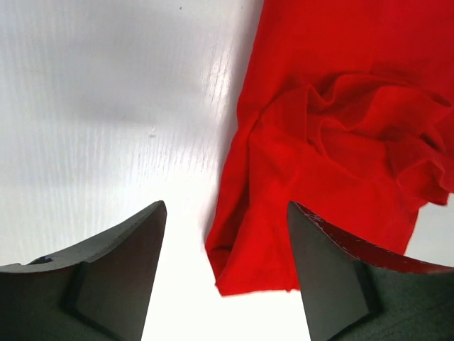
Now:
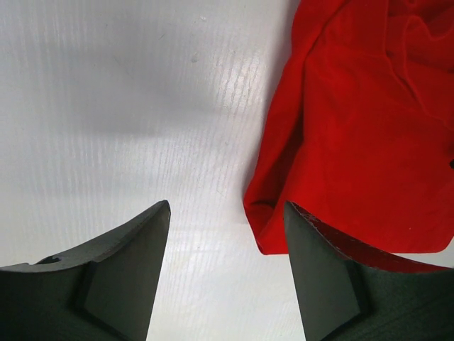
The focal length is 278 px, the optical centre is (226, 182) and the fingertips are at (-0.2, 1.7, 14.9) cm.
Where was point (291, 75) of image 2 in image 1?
[238, 148]
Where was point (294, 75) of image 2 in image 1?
[240, 147]
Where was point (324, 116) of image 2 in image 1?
[268, 181]
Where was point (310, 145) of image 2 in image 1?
[256, 208]
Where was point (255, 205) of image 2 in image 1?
[214, 251]
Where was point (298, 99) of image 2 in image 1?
[244, 167]
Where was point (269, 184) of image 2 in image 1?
[226, 233]
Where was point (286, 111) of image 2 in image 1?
[236, 177]
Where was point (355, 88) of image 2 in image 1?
[294, 156]
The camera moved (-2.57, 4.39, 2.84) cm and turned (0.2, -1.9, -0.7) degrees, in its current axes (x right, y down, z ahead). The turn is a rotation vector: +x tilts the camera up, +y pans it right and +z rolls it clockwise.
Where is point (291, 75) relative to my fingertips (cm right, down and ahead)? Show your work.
Match in image 1: (238, 148)
Lens distortion: small
Without the rotation = (238, 148) rotated by (-0.2, 1.9, 0.7) degrees = (248, 149)
Parallax in y = 149 - 75 = 74 px
Pixels from centre = 149 - 182 = -33 px
Depth = (focal length * move down - pixels from centre * move ahead) / parallax = (278 * 4.39 - (-33) * 2.84) / 74 = (1220.42 - (-93.72)) / 74 = 1314.14 / 74 = 17.8 cm
Right of the camera ~ 4.3 cm
Down from the camera ~ -6.9 cm
Offset = (right, down, depth) - fingertips = (4.3, -6.9, 17.8) - (-0.2, 1.7, 14.9) = (4.5, -8.6, 2.9) cm
Between the fingers? no
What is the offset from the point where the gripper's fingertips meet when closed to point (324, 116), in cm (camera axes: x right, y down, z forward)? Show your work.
Match in image 1: (268, 181)
Lens distortion: small
Without the rotation = (268, 181) rotated by (-0.2, 1.9, 0.7) degrees = (277, 183)
Parallax in y = 183 - 116 = 67 px
Pixels from centre = 183 - 182 = 1 px
Depth = (focal length * move down - pixels from centre * move ahead) / parallax = (278 * 4.39 - 1 * 2.84) / 67 = (1220.42 - 2.84) / 67 = 1217.58 / 67 = 18.2 cm
Right of the camera = (x - centre x) * depth / focal length = (324 - 226) * 18.2 / 278 = 6.4 cm
Down from the camera = (y - centre y) * depth / focal length = (116 - 182) * 18.2 / 278 = -4.3 cm
Offset = (right, down, depth) - fingertips = (6.4, -4.3, 18.2) - (-0.2, 1.7, 14.9) = (6.6, -6.0, 3.3) cm
Between the fingers? no
